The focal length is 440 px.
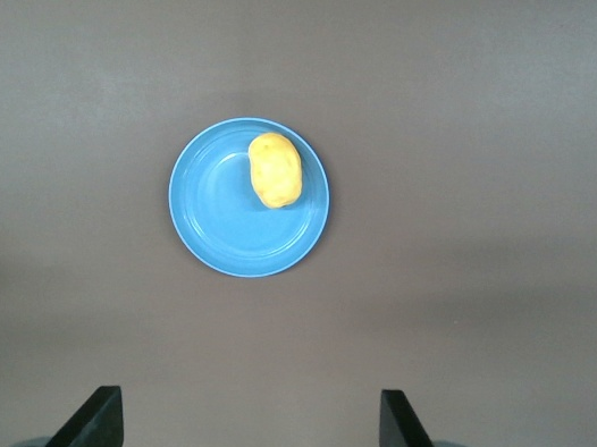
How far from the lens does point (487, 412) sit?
2.017 feet

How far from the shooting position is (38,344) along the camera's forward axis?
0.603m

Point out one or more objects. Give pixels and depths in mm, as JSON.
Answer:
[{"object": "plate", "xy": [235, 225], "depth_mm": 570}, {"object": "potato", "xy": [276, 170], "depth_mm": 510}]

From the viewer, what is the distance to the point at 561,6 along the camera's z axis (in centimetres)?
53.1

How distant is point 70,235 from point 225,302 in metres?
0.226

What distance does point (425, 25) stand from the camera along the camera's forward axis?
535 mm

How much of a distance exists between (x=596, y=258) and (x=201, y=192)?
52.0 cm

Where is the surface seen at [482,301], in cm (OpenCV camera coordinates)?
(24.6, 10.4, 58.9)

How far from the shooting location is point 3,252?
582 mm

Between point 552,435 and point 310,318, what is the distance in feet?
1.265

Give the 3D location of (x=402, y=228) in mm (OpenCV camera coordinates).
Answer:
(134, 7, 574)

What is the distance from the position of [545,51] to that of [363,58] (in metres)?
0.217

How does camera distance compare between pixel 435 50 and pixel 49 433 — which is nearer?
pixel 435 50

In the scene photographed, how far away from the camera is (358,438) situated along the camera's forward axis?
24.52 inches

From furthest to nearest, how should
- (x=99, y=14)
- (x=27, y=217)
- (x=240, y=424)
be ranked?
(x=240, y=424)
(x=27, y=217)
(x=99, y=14)

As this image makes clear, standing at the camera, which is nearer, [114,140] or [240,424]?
[114,140]

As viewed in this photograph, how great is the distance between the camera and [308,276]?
585mm

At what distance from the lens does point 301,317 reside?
59.4 cm
